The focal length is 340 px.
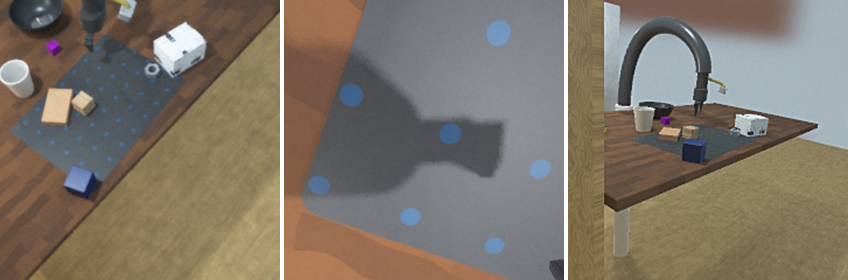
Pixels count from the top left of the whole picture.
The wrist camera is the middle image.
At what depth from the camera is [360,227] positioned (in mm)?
191

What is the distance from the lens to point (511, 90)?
6.65 inches

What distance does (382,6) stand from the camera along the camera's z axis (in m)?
0.152

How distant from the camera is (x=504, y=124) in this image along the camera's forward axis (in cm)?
17.5

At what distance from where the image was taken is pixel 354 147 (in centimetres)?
17.4

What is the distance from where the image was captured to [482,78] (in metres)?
0.166

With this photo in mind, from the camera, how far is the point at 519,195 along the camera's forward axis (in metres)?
0.190

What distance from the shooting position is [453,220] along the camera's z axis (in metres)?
0.193
